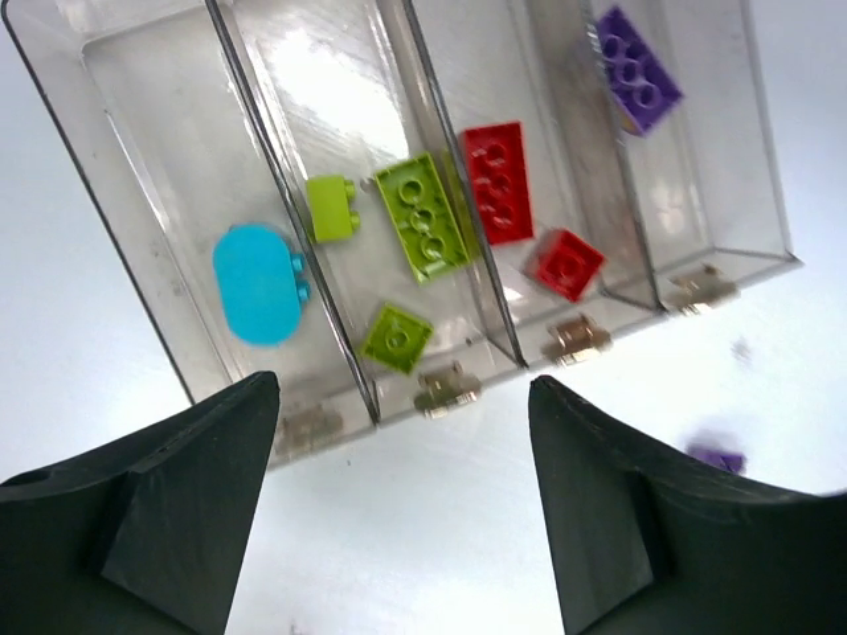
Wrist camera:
Prompt: Which side edge of the image is the purple brick seen at (645,91) not nearer to than the red lego seen at (495,159), left or right?
Response: Left

Prompt: If the red lego seen at (495,159) is tapped gently on its left side as the camera sees it, so it shifts a bit, are the purple brick seen at (645,91) and the red lego seen at (495,159) closer together or further apart afterwards?
Response: Closer together

